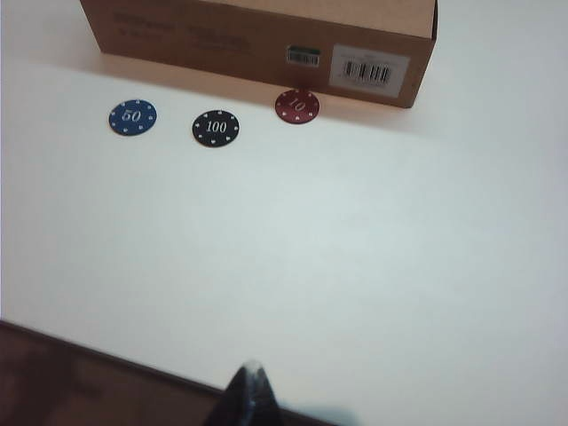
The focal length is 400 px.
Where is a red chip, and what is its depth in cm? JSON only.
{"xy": [296, 104], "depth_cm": 34.9}
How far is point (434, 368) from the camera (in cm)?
24.2
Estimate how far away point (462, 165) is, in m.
0.320
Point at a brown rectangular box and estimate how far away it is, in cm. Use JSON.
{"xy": [256, 36], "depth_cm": 32.6}
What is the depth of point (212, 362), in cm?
24.2
